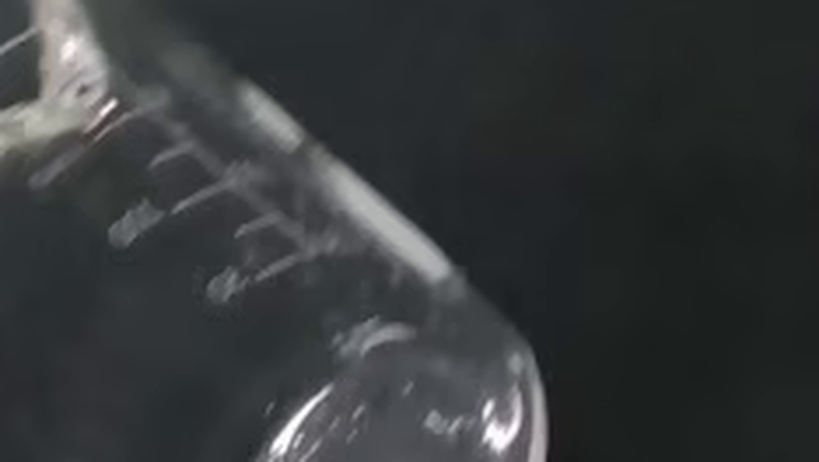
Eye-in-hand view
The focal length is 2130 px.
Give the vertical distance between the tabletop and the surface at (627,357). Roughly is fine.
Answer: Its height is 0mm.
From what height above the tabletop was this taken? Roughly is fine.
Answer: The camera is at 185mm.
